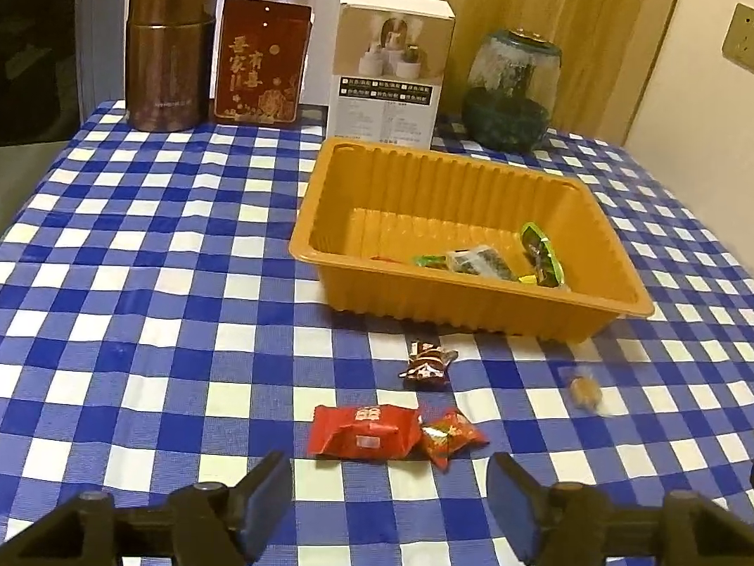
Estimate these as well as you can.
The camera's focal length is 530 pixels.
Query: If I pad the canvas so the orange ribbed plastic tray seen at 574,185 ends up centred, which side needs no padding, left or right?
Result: left
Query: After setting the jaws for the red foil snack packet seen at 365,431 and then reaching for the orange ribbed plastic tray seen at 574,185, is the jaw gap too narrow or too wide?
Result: too narrow
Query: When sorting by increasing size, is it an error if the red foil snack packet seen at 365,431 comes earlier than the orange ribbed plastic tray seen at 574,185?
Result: no
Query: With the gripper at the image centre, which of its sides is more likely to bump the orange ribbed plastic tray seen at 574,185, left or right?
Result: right
